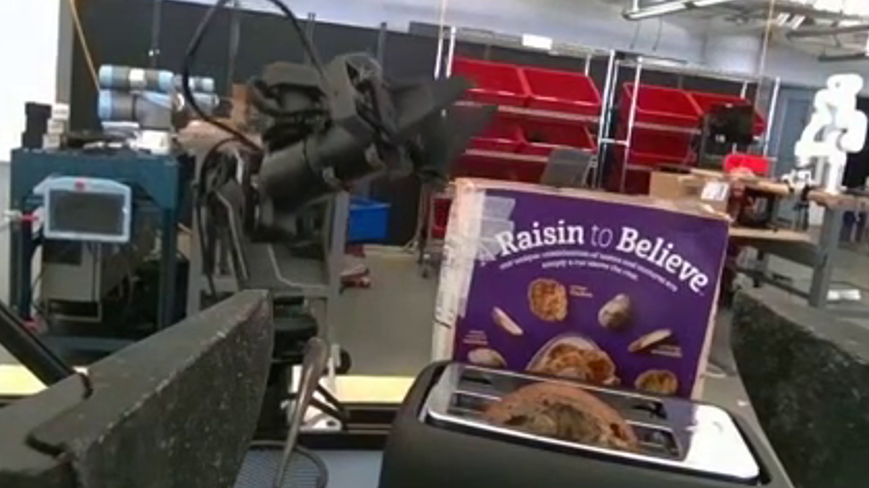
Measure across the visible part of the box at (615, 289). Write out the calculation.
Actual size ≈ 20.7 cm
Opposite edges: (443, 263), (715, 304)
Size in pixels = sqrt((715 - 443)^2 + (304 - 263)^2) = 275 px
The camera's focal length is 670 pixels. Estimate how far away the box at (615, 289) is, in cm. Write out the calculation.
Depth = focal length * actual size / size in pixels = 670 * 20.7 / 275 = 50.4 cm
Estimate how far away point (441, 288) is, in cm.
52.2
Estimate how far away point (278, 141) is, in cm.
60.5
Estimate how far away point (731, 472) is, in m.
0.362
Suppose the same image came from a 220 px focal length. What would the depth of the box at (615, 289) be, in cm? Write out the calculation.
Depth = focal length * actual size / size in pixels = 220 * 20.7 / 275 = 16.6 cm
